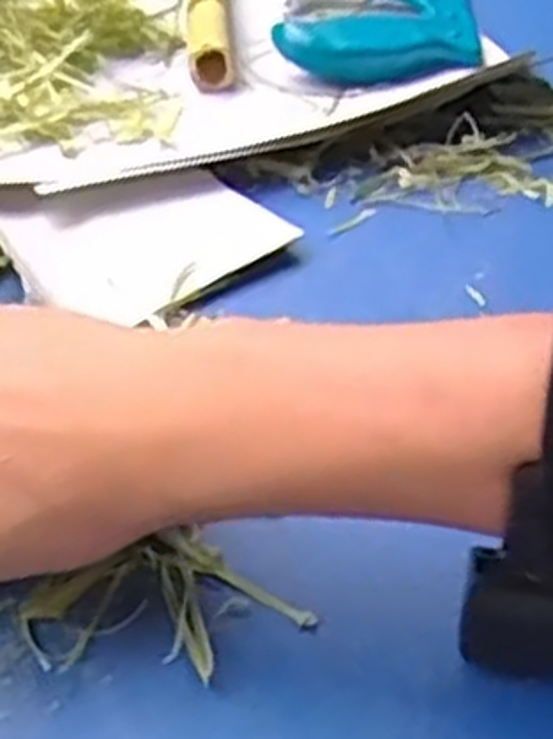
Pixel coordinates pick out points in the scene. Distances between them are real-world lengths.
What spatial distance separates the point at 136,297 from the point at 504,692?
22.0cm

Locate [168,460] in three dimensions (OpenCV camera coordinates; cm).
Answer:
(-2.9, 2.5, 33.3)

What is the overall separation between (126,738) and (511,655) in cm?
11.5

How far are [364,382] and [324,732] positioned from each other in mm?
107

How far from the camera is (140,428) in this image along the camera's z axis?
1.097 feet

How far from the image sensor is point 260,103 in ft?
1.991

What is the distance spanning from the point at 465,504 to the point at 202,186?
0.274m

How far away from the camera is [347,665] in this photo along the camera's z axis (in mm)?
370

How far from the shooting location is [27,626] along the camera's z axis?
1.236ft

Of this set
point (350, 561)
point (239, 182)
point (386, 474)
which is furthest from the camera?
point (239, 182)

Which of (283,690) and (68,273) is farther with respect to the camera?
(68,273)

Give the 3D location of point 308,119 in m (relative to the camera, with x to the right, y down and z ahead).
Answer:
(0.016, -0.119, 0.591)

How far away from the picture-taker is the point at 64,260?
1.663 feet

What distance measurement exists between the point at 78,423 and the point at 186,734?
0.095 meters

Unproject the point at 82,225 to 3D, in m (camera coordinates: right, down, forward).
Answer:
(-0.081, -0.060, 0.528)

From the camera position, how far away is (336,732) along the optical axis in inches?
13.94

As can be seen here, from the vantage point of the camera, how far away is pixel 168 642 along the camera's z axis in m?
0.371

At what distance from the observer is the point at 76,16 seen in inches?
24.66

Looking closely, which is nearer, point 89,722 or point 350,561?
point 89,722

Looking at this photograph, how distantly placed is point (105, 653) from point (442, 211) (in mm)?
271

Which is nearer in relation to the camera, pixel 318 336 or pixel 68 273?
pixel 318 336

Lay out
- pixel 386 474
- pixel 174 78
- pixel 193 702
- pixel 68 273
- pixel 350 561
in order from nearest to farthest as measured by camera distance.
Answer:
pixel 386 474 → pixel 193 702 → pixel 350 561 → pixel 68 273 → pixel 174 78

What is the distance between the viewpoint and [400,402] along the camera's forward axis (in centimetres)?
32.0
